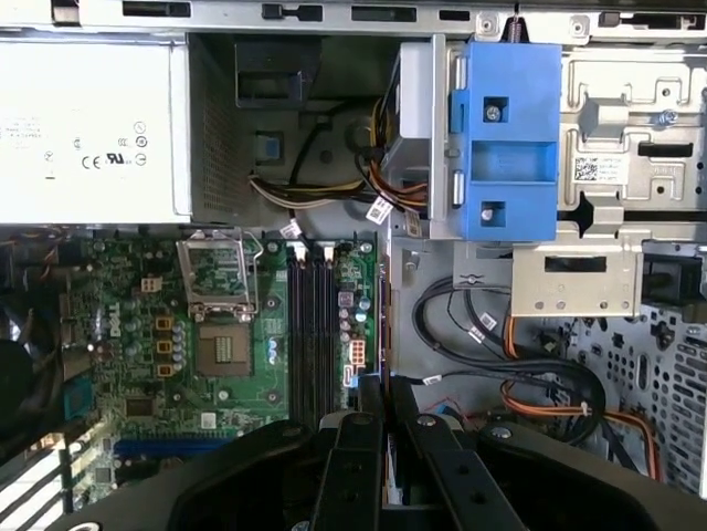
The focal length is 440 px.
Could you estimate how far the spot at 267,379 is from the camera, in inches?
It's 13.6 inches away.
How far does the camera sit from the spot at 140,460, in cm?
Roughly 34.6 centimeters.
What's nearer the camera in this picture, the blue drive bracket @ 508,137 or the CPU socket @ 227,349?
The blue drive bracket is nearer.
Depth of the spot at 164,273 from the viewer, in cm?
The depth is 33.6 centimeters.
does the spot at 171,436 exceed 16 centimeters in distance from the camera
yes
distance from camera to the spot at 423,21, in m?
0.180 meters, roughly.
